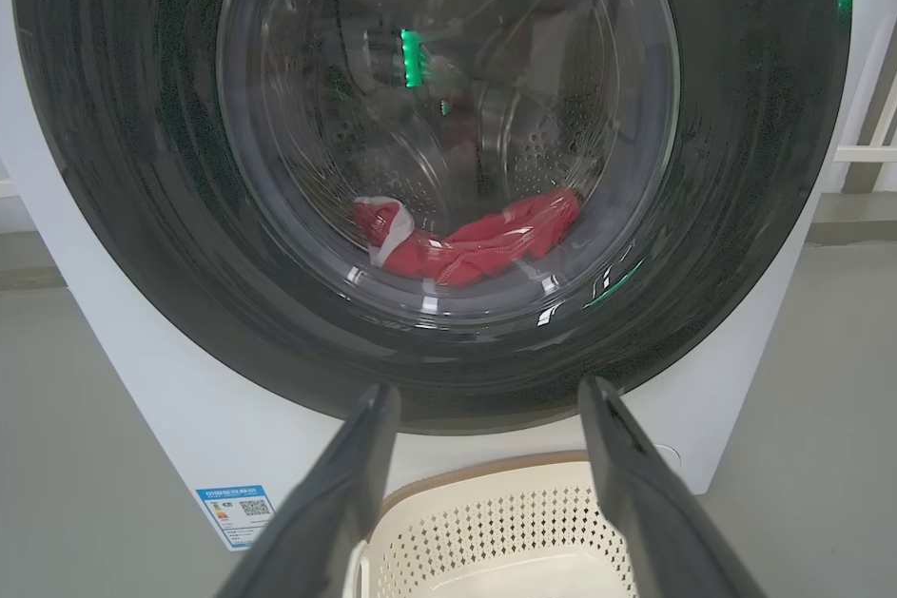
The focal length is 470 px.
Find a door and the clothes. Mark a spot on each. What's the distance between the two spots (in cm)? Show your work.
Door: pixel (133, 169), depth ~ 26.9 cm
Clothes: pixel (466, 246), depth ~ 43.7 cm
Offset across the image ~ 18.6 cm
Depth offset = 43.7 - 26.9 = 16.8 cm
Distance = sqrt(offset across the image**2 + depth offset**2) = sqrt(18.6**2 + 16.8**2) = 25.1 cm
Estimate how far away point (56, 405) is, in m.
0.709
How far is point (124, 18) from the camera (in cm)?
23.3
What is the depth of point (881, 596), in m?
0.472
